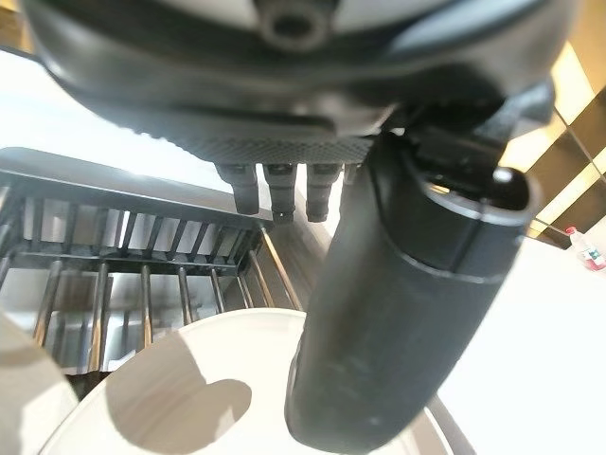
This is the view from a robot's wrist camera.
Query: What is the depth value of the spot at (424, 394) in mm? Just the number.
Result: 68
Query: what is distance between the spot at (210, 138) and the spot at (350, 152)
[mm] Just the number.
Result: 35
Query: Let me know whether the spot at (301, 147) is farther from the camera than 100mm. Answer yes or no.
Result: No
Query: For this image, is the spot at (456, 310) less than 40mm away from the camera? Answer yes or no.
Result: No
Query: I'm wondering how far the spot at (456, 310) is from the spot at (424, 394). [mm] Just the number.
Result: 27
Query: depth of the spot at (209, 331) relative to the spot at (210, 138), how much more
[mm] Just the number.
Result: 104
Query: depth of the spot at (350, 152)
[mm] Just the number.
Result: 76
